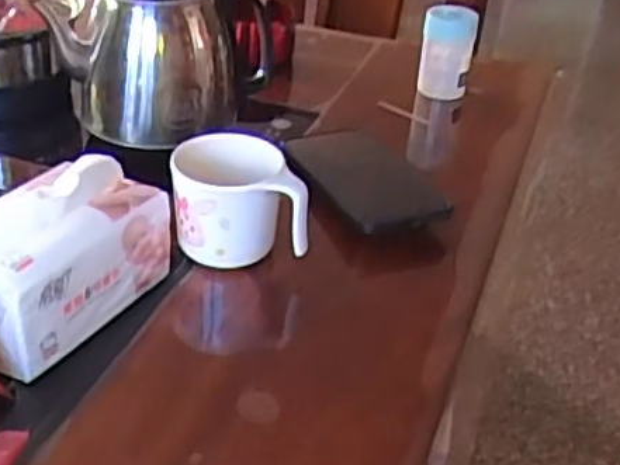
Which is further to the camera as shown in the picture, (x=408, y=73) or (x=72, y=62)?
(x=408, y=73)

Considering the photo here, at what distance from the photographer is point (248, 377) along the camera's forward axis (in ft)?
1.638

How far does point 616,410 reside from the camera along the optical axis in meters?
1.574

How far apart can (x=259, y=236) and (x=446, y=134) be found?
1.211ft

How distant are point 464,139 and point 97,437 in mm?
557

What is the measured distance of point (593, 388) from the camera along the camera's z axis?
1.623 m

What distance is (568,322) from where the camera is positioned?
1778 mm

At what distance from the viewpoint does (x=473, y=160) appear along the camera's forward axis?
0.895 meters

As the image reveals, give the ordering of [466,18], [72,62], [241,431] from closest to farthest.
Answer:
[241,431] → [72,62] → [466,18]

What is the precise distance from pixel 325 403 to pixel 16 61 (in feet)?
1.429

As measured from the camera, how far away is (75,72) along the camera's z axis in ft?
2.248

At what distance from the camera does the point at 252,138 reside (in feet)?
1.931

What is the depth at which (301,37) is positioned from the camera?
0.989m

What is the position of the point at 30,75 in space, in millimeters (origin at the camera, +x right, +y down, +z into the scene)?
(-256, -144, 755)

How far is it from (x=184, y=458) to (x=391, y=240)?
0.253 metres

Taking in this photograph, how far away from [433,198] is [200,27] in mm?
273

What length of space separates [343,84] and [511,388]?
892mm

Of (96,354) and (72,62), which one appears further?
(72,62)

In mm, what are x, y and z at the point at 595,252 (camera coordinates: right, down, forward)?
(652, 44, 2010)

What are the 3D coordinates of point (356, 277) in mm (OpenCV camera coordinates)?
(33, 32, 611)

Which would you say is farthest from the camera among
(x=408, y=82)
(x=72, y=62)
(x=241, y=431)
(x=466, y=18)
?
(x=408, y=82)

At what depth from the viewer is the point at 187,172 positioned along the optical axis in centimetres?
54.7
